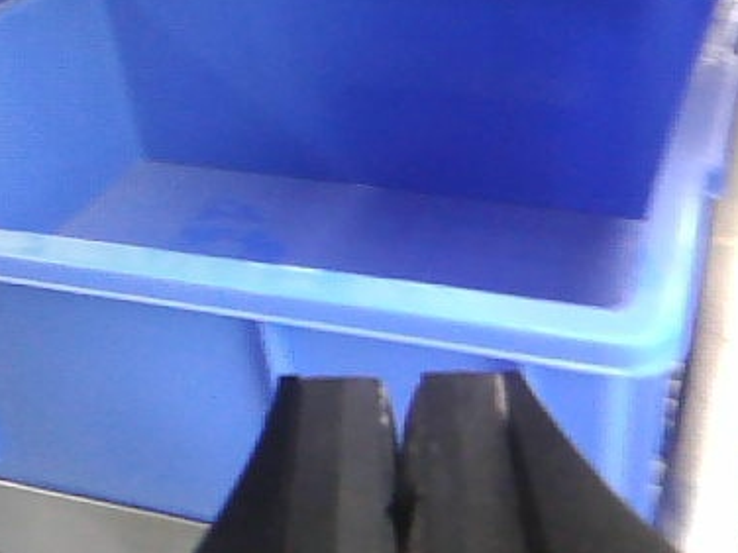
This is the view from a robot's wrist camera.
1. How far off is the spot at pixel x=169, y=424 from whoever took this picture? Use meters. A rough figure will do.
0.43
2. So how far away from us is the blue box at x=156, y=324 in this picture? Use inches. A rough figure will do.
16
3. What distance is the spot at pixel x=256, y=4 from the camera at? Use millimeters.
688
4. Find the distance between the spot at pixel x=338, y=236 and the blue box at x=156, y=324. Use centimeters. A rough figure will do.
28
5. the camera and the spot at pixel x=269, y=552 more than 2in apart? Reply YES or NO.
YES
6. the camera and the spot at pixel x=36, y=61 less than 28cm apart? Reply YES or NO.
NO
